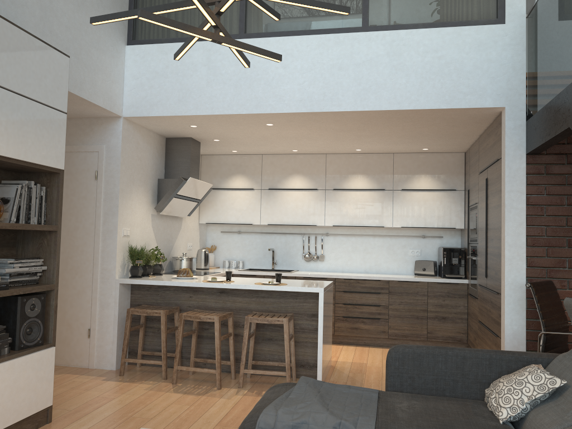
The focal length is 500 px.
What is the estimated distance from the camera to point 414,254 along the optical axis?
647 centimetres

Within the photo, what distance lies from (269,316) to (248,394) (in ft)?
2.16

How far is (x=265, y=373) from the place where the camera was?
13.6 ft

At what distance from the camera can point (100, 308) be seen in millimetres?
4700

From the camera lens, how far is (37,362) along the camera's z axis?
124 inches

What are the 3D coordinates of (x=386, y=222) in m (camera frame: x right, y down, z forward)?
(1.27, 0.10, 6.26)

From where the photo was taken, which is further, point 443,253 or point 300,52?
point 443,253

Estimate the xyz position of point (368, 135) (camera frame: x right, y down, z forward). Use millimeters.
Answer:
(883, -847, 5306)

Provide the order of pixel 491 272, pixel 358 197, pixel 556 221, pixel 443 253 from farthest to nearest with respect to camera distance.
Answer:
pixel 358 197, pixel 443 253, pixel 491 272, pixel 556 221

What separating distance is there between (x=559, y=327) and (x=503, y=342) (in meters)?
0.49

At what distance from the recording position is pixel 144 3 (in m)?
4.84

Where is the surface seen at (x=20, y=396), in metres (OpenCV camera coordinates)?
(-1.61, 1.10, 3.00)

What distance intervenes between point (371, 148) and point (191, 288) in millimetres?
2770

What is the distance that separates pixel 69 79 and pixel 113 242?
1547mm

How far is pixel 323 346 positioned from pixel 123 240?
2166 mm

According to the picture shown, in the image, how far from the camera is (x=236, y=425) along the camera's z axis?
3.33 m

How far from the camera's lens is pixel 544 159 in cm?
400

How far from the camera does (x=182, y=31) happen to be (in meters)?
1.76

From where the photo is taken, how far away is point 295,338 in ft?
14.9

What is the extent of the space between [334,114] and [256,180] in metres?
2.35

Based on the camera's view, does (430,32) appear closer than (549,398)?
No

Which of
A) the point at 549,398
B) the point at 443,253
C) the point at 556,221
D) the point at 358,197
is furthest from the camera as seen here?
the point at 358,197
